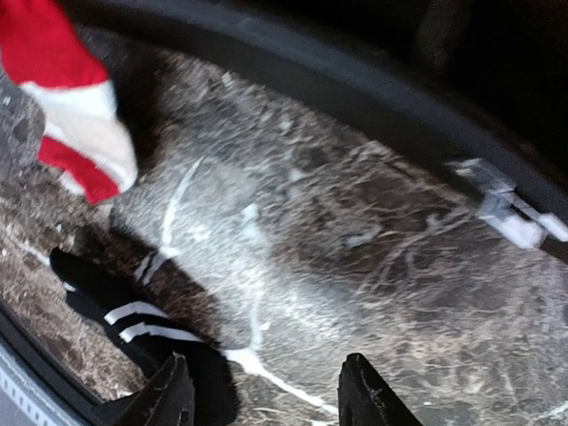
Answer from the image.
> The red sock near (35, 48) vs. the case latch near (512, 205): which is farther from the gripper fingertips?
red sock
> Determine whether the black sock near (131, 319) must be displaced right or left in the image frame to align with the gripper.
right
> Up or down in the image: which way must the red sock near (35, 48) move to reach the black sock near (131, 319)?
down
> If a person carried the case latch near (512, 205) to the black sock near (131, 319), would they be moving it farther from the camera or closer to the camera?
farther
